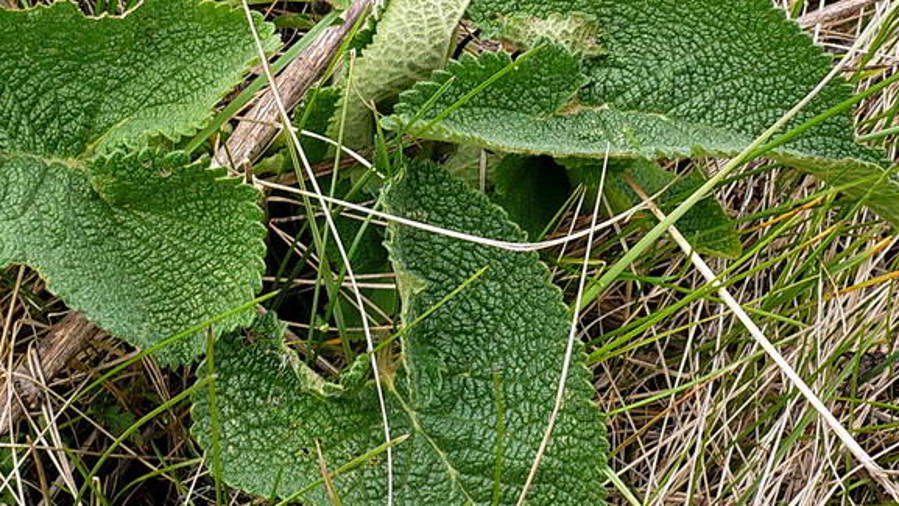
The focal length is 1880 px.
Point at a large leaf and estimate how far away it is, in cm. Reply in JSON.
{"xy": [650, 67], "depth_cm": 57.8}
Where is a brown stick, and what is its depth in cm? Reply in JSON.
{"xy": [229, 154], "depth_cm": 59.9}
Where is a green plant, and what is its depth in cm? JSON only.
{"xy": [186, 237], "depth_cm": 55.2}
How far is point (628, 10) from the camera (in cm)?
58.2
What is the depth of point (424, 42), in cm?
57.7
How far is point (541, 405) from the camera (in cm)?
55.0
